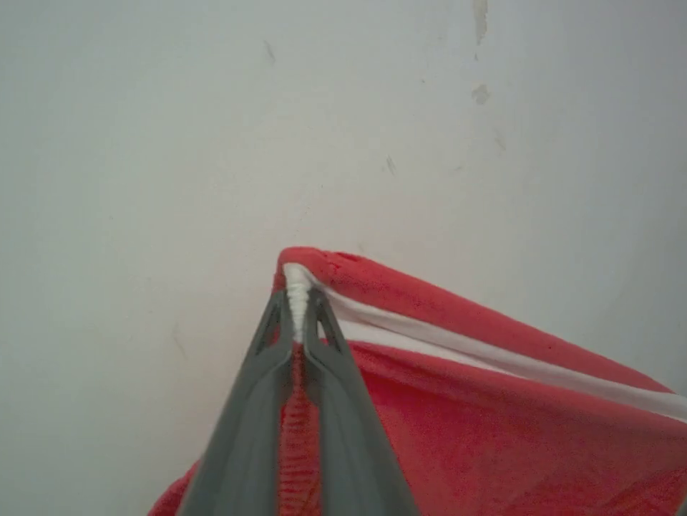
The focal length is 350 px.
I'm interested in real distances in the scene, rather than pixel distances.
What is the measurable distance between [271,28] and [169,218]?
0.148m

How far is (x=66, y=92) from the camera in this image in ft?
0.653

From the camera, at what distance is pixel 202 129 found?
23.2 centimetres

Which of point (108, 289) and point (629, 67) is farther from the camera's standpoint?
point (629, 67)

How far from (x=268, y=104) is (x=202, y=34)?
0.059 m

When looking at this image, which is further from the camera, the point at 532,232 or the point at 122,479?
the point at 532,232

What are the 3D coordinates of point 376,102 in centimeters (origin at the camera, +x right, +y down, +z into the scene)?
(2.5, -11.7, 26.6)

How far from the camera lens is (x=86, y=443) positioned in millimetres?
266

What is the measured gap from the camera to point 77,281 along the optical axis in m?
0.231

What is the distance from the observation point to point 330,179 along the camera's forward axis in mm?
272

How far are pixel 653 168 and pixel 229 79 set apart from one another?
0.420 metres

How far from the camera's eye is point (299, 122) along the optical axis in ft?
0.825

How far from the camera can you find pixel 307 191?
268mm

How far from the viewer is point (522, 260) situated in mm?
360

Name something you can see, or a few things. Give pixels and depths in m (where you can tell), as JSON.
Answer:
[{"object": "pale wall", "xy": [68, 143], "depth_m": 0.207}, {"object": "garment", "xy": [497, 431]}]

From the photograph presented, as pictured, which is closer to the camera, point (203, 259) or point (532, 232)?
point (203, 259)

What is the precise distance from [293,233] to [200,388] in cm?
15.0

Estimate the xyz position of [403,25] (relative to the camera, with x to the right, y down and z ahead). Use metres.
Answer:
(0.044, -0.170, 0.256)
